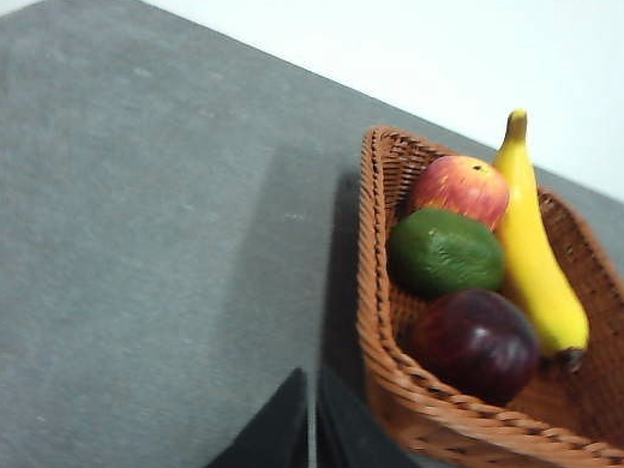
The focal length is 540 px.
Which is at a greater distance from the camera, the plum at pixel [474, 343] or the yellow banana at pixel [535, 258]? the yellow banana
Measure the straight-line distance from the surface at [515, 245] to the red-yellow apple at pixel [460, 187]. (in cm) 5.9 centimetres
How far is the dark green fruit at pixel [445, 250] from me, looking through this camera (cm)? 33.1 centimetres
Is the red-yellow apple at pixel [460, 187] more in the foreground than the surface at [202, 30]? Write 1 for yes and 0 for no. 1
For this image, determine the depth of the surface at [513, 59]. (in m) 0.679 metres
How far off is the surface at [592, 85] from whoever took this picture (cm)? 69.2 centimetres
